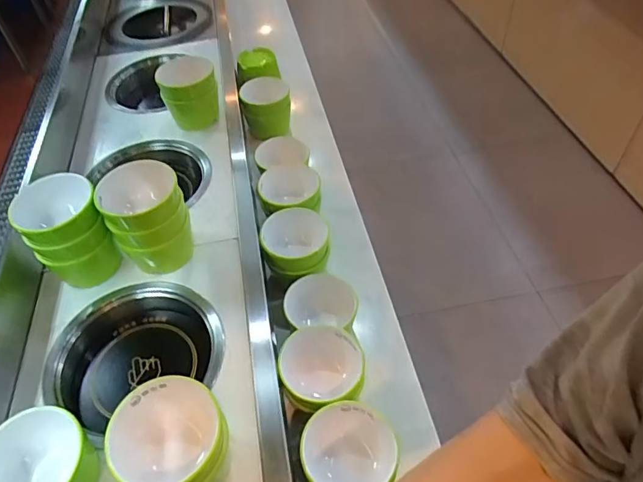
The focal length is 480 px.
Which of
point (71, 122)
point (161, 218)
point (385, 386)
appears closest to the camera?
point (161, 218)

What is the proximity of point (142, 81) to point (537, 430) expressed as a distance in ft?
3.41

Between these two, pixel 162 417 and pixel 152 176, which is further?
pixel 152 176

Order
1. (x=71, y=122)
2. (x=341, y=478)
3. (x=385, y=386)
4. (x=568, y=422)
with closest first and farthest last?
(x=568, y=422) < (x=341, y=478) < (x=385, y=386) < (x=71, y=122)

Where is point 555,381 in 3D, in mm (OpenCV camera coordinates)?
(176, 106, 377)

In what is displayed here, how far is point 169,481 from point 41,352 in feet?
0.96

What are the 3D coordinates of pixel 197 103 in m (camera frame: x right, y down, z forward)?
(-0.234, -0.260, 0.904)

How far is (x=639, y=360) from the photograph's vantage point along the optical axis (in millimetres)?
307

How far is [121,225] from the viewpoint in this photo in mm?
627

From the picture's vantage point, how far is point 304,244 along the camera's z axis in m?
0.80

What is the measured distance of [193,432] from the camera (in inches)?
19.96

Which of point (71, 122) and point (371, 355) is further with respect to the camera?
point (71, 122)

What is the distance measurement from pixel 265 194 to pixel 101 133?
39.7 centimetres

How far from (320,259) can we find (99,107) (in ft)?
1.96

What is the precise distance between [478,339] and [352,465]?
3.680ft

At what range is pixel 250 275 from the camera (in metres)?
0.83

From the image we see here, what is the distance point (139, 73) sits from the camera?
1071 mm

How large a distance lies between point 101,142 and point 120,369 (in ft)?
1.59

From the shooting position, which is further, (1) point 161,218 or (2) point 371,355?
(2) point 371,355

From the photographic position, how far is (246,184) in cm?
94.1

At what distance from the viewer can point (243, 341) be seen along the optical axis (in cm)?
62.6

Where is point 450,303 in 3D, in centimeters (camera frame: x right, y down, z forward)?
(42.9, 20.7, 164.3)

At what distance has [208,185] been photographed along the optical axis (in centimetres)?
83.8
